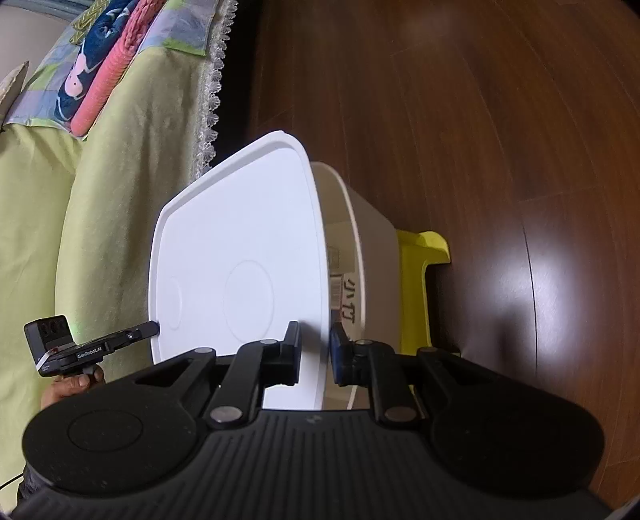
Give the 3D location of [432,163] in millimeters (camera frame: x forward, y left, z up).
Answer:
(454, -199, 158)

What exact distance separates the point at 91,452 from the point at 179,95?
2.593 ft

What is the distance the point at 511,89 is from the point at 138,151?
0.715 metres

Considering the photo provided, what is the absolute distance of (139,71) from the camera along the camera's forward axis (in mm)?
534

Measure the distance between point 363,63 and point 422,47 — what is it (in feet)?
0.494

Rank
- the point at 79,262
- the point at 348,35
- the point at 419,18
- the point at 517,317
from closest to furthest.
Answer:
the point at 517,317 < the point at 79,262 < the point at 419,18 < the point at 348,35

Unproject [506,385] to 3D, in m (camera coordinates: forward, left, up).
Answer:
(0.062, -0.051, -0.034)

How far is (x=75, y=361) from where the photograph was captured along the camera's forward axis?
0.246 m

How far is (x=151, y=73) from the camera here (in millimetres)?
550

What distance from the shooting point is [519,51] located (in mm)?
354

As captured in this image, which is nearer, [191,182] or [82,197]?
[82,197]

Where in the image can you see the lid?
(240, 248)

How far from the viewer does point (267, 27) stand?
92.7cm

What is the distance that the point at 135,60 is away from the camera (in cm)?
56.2

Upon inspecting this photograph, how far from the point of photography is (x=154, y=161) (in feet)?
1.786

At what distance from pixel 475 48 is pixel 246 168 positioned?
548 millimetres

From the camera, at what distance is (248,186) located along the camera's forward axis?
190 millimetres

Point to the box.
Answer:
(364,240)

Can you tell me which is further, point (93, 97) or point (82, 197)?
point (93, 97)
